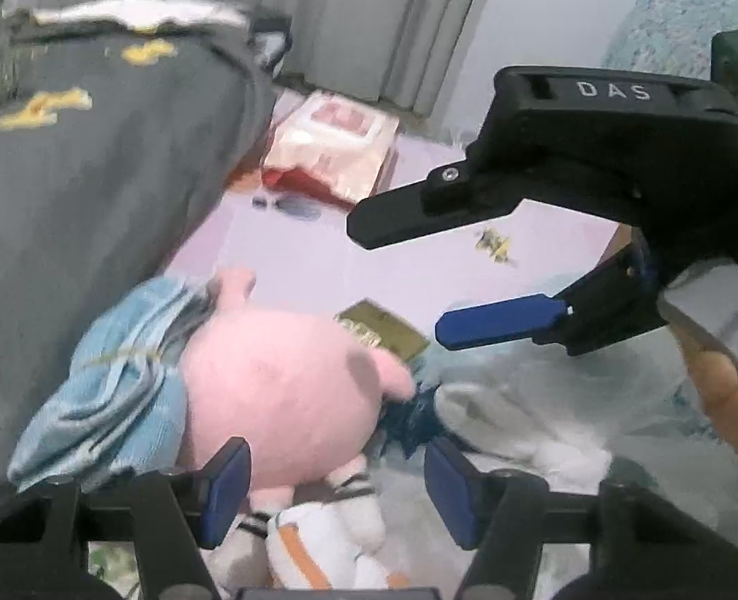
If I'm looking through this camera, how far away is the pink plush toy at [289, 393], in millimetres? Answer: Approx. 199 millimetres.
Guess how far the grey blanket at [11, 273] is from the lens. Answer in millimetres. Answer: Approx. 197 millimetres.
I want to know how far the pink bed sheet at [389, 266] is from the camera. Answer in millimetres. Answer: Approx. 421 millimetres.
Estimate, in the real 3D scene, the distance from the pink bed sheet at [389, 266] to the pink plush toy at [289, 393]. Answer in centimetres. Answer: Approx. 23.6 centimetres.
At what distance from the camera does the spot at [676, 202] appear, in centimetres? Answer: Approx. 12.7 centimetres.
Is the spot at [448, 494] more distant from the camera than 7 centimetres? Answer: Yep.
